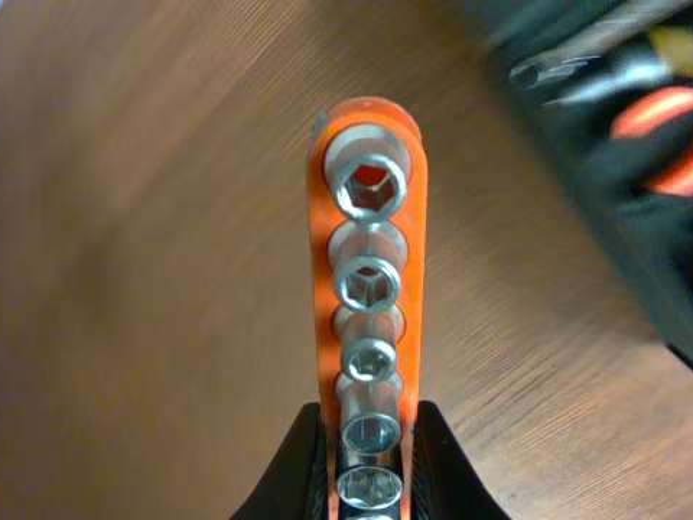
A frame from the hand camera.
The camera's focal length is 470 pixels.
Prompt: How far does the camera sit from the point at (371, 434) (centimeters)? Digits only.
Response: 7.7

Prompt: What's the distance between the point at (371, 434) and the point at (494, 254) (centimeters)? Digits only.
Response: 21.1

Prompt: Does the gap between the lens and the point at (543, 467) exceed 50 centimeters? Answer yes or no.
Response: No.

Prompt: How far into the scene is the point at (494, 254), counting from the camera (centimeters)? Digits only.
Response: 26.8

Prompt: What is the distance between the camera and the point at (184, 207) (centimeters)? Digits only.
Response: 31.1

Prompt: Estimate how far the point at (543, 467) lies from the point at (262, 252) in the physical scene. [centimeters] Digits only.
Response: 22.5

